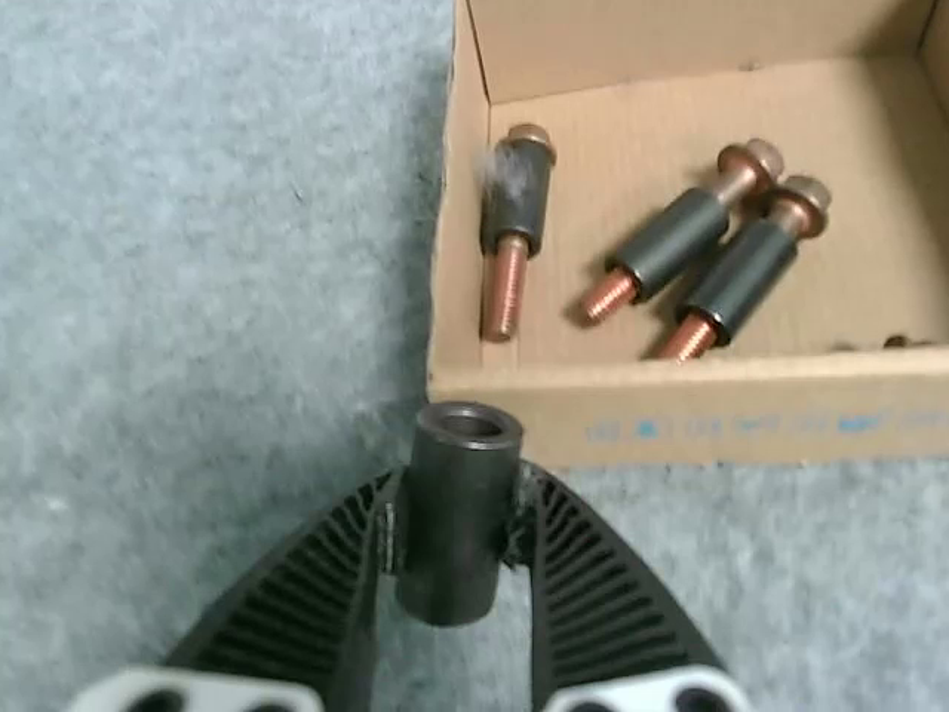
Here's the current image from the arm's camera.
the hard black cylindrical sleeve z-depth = 117 mm.
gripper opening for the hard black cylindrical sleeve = 22 mm.
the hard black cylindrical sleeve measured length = 41 mm.
